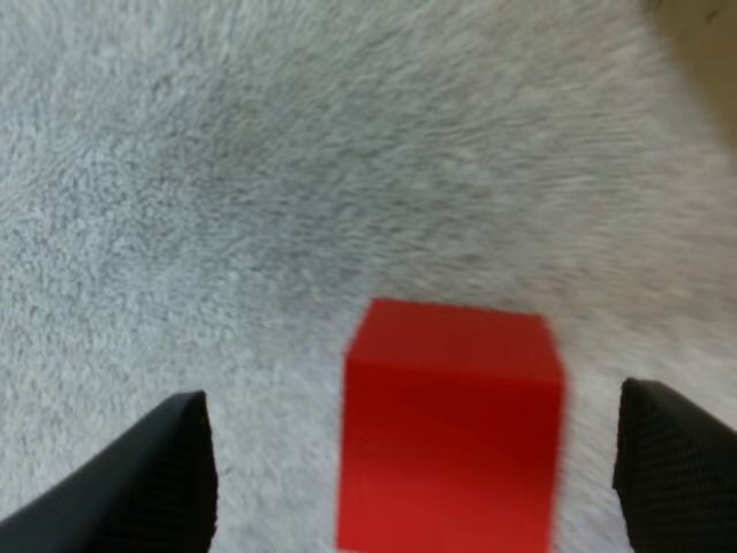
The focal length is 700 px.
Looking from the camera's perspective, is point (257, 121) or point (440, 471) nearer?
point (440, 471)

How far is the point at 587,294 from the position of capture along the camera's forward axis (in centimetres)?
15.7

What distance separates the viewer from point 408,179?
156 millimetres

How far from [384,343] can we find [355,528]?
1.34 inches

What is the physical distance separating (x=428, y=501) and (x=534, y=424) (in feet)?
0.078

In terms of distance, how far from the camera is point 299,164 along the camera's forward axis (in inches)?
6.22

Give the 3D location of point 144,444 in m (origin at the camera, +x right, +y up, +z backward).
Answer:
(-0.030, -0.020, -0.091)

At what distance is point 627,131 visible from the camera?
150 mm

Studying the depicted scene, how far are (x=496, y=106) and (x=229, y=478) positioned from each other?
0.109 m

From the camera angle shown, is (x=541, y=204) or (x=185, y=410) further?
(x=541, y=204)

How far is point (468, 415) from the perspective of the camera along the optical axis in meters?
0.122

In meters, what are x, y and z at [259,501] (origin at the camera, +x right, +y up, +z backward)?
(-0.029, -0.053, -0.175)

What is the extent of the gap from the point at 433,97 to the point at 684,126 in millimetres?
53

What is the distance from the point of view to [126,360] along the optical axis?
0.171 m

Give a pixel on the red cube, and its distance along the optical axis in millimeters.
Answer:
(447, 421), 123 millimeters

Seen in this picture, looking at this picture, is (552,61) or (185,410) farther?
(552,61)

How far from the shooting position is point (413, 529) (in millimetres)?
127

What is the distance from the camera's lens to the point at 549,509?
12.5cm
